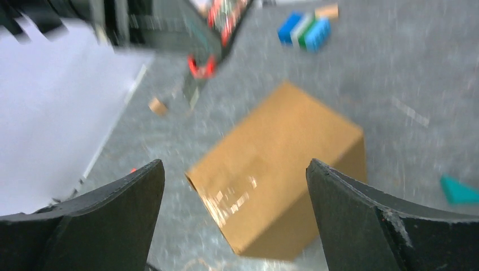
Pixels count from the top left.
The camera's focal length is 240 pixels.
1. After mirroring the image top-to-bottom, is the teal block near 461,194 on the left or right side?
Right
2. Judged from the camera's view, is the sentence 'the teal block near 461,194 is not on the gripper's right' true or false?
False
